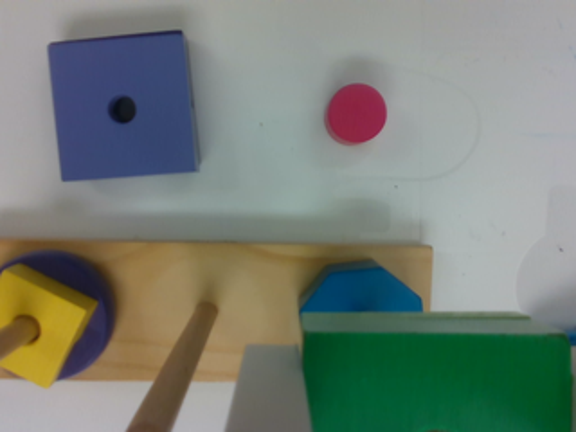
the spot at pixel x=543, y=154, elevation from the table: 0 millimetres
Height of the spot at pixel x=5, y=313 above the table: 54 millimetres
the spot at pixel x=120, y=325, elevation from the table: 18 millimetres
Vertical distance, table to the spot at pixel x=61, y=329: 54 millimetres
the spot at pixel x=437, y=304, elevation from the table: 0 millimetres
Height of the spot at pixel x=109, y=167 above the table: 26 millimetres
